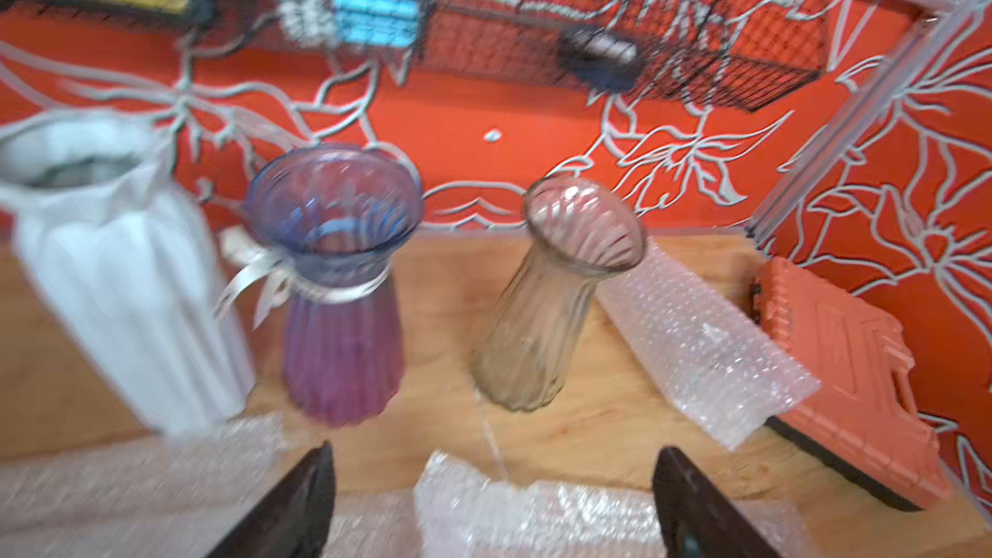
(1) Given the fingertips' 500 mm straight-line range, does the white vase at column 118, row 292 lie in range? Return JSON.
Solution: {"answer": true}
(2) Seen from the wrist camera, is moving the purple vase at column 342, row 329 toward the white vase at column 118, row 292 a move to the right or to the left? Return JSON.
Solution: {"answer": "left"}
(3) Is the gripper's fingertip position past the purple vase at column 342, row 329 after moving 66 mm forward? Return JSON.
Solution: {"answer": false}
